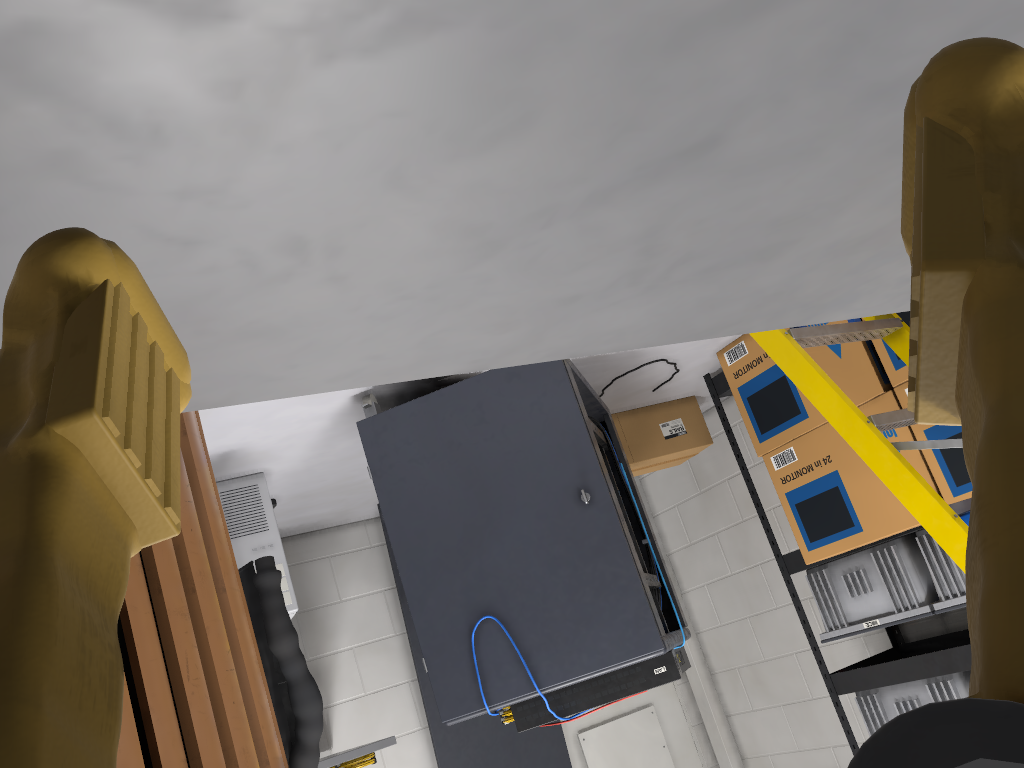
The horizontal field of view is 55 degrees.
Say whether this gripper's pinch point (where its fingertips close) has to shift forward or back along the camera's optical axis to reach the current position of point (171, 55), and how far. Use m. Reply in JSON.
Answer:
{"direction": "forward", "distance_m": 0.040}

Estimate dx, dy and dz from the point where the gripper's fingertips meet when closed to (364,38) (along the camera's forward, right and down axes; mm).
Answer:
(52, -28, -44)

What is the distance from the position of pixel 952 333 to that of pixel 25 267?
11.0cm

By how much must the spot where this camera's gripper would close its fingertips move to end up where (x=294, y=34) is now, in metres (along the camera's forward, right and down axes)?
(0.045, -0.039, -0.043)

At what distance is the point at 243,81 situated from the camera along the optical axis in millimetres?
187

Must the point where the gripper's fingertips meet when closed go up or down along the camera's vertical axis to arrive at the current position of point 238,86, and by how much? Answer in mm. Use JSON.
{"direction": "up", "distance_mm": 36}

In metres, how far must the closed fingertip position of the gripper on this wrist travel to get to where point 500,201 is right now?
0.136

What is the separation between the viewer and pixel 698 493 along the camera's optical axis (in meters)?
4.645

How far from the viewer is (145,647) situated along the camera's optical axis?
59.4 centimetres

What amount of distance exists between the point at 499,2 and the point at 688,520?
4.675 meters

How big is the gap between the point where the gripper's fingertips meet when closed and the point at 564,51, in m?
0.093

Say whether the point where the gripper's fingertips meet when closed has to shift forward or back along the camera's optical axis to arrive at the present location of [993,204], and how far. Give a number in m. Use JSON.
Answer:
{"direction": "back", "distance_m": 0.038}

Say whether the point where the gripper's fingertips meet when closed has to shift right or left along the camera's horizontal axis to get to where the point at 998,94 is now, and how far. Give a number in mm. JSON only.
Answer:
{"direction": "right", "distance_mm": 53}

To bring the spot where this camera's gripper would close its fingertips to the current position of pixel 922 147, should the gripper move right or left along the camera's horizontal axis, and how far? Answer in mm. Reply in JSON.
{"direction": "right", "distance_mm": 46}

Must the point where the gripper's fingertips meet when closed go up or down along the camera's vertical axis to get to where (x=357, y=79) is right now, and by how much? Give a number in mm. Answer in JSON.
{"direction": "up", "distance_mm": 40}

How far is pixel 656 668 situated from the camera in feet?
8.176

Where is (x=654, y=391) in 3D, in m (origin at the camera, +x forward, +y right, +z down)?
(3.847, 0.558, 0.029)

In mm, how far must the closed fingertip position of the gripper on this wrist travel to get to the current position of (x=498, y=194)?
132

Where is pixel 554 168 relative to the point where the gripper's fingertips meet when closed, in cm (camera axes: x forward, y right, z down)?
(12.5, 1.2, -3.6)

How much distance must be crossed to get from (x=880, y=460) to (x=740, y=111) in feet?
7.278
